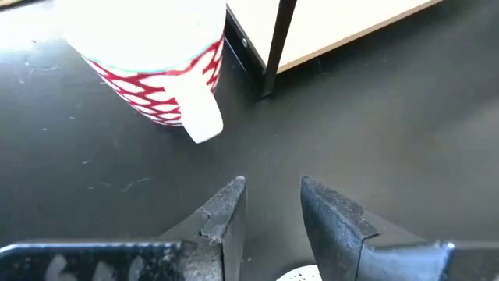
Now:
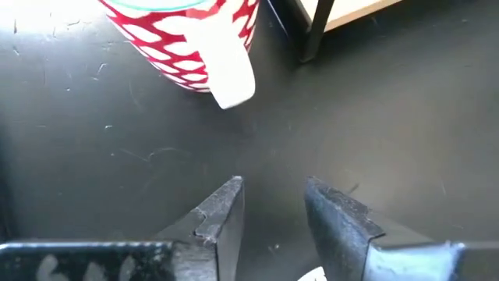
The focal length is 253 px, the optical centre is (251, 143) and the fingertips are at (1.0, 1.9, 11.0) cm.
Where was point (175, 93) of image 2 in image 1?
[151, 129]
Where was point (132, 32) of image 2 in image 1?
[118, 85]
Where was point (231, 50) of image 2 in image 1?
[201, 95]
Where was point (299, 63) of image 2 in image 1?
[258, 97]
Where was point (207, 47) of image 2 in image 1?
[183, 94]
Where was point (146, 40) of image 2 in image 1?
[131, 90]
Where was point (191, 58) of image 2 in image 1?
[168, 103]
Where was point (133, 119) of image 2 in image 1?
[111, 154]
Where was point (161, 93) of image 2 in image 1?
[137, 130]
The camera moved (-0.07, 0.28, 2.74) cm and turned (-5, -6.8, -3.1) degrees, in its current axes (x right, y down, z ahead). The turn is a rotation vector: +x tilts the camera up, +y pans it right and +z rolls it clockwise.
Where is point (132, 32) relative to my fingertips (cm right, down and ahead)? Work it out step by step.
Match in image 1: (118, 85)
Lens distortion: small
Corrected for the turn = (118, 85) rotated by (5, 6.8, 3.1) degrees = (155, 59)
Shift in y = 59 − 32 = 27 px
Pixels from centre = 59 − 143 = -84 px
Depth = (focal length × move down − pixels from centre × move ahead) / shift = (253 × 0.28 − (-84) × 2.74) / 27 = (70.84 − (-230.16)) / 27 = 301 / 27 = 11.1 cm
Right of the camera = (x − centre x) × depth / focal length = (132 − 251) × 11.1 / 253 = -5.2 cm
Down from the camera = (y − centre y) × depth / focal length = (32 − 143) × 11.1 / 253 = -4.9 cm
Offset = (right, down, depth) − fingertips = (-5.2, -4.9, 11.1) − (1.0, 1.9, 11.0) = (-6.2, -6.8, 0.1) cm
Between the fingers? no
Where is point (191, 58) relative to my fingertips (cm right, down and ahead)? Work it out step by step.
Match in image 1: (168, 103)
Lens distortion: small
Corrected for the turn = (168, 103) rotated by (5, 6.8, 3.1) degrees = (202, 78)
Shift in y = 78 − 58 = 20 px
Pixels from centre = 78 − 143 = -65 px
Depth = (focal length × move down − pixels from centre × move ahead) / shift = (253 × 0.28 − (-65) × 2.74) / 20 = (70.84 − (-178.1)) / 20 = 248.94 / 20 = 12.4 cm
Right of the camera = (x − centre x) × depth / focal length = (191 − 251) × 12.4 / 253 = -2.9 cm
Down from the camera = (y − centre y) × depth / focal length = (58 − 143) × 12.4 / 253 = -4.2 cm
Offset = (right, down, depth) − fingertips = (-2.9, -4.2, 12.4) − (1.0, 1.9, 11.0) = (-3.9, -6.1, 1.4) cm
Between the fingers? no
